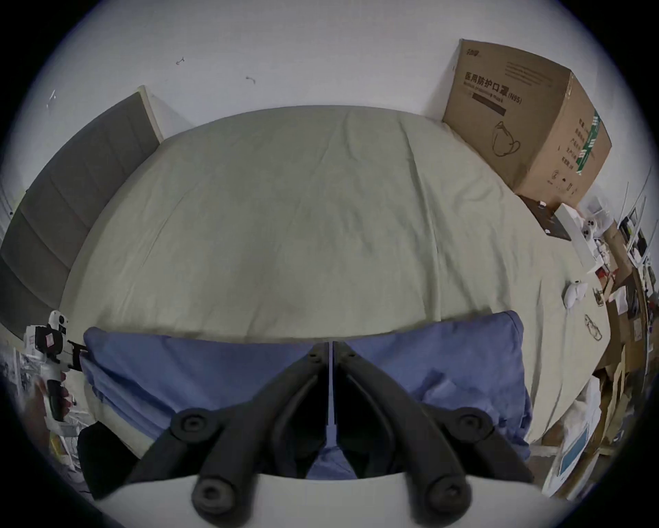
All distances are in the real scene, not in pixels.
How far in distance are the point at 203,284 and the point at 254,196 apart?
17.8 cm

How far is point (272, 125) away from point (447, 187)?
0.564 m

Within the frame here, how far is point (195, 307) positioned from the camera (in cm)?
21.4

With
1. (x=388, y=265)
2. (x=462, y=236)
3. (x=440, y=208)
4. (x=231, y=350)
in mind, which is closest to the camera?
(x=231, y=350)

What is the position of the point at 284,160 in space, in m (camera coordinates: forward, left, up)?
(0.388, 0.100, 0.232)

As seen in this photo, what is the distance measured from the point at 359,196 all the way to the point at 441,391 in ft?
1.008

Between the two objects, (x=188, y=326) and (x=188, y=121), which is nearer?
(x=188, y=326)

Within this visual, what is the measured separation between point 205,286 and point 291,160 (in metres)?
0.315

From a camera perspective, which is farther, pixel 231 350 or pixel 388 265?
pixel 388 265

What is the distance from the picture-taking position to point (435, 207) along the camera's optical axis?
0.313 meters

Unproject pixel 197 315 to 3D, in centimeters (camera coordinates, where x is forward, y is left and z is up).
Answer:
(20.9, 17.0, -6.6)

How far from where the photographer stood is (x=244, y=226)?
284 millimetres

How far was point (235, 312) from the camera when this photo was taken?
0.214m

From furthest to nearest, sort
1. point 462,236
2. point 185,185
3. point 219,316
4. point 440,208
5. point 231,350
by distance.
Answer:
point 185,185 > point 440,208 > point 462,236 > point 219,316 > point 231,350

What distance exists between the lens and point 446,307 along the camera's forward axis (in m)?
0.217

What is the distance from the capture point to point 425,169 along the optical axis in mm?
383

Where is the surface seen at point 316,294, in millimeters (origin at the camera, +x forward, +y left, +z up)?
(228, 15, -35)

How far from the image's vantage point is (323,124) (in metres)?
0.513

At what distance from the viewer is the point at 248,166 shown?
38.1 centimetres

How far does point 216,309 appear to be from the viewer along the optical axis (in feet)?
0.705

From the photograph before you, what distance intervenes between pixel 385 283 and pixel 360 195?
16.6 centimetres

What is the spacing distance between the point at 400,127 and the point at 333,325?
67.0cm

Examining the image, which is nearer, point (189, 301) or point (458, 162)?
point (189, 301)
